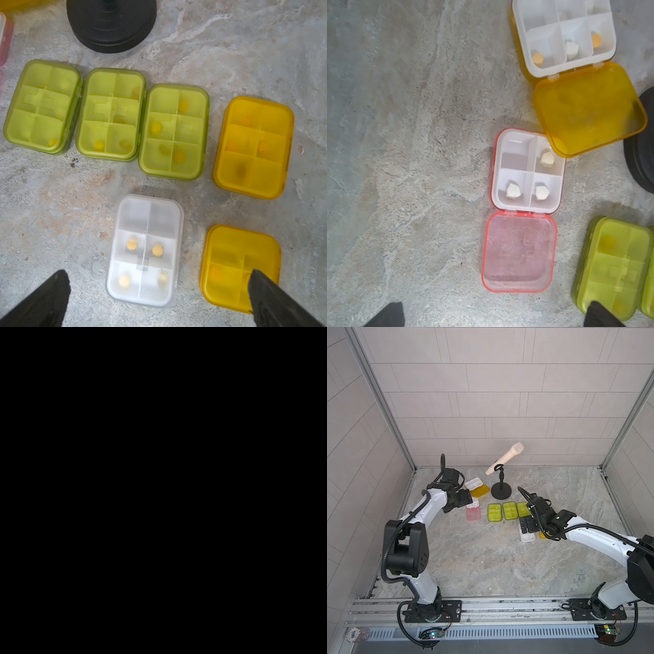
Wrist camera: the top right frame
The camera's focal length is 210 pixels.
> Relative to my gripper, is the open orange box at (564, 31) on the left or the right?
right
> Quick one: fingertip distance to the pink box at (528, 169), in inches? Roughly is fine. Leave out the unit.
5
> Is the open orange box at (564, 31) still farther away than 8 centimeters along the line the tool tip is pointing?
Yep
